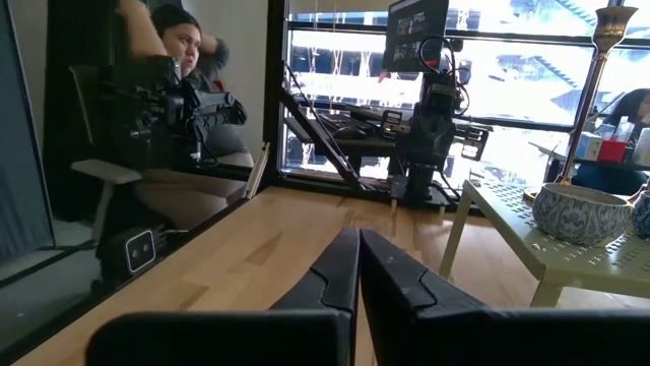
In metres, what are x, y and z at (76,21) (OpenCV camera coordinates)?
(-1.798, -1.138, 2.283)

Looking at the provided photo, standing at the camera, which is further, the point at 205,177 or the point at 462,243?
the point at 205,177

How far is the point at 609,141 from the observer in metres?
1.954

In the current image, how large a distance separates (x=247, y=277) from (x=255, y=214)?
0.719 ft

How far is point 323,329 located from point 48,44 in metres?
3.203

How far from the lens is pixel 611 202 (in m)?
0.252

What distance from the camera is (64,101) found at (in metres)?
2.360

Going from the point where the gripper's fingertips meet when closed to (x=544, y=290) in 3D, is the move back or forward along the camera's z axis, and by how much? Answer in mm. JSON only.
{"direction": "forward", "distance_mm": 106}

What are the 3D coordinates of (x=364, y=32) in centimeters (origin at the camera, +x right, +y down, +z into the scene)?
(29.8, -142.2, 306.9)

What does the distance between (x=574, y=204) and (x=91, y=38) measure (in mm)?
2973

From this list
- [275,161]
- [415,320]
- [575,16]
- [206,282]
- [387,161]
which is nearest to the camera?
[415,320]

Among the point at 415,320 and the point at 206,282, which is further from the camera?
the point at 206,282

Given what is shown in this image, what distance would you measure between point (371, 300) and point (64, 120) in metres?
3.063

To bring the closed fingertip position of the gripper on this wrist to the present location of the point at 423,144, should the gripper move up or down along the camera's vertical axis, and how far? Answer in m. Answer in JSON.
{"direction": "up", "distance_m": 0.085}

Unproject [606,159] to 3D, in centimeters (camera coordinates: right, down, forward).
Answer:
(166.1, -15.0, 196.8)

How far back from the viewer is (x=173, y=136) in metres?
0.829

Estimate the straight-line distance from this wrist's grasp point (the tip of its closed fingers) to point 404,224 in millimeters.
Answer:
564

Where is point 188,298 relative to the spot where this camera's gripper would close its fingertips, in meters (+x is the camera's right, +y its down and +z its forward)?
(-0.178, 0.115, 0.272)

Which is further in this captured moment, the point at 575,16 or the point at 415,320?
the point at 575,16

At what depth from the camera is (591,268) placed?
0.212 metres

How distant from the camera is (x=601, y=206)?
9.19 inches

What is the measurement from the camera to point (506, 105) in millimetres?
3161

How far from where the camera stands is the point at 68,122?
2378mm

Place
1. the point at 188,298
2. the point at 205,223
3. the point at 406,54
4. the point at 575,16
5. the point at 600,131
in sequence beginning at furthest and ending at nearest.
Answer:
the point at 575,16 → the point at 600,131 → the point at 406,54 → the point at 205,223 → the point at 188,298

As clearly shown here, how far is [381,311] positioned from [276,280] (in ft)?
1.241

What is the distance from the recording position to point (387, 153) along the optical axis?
1233 mm
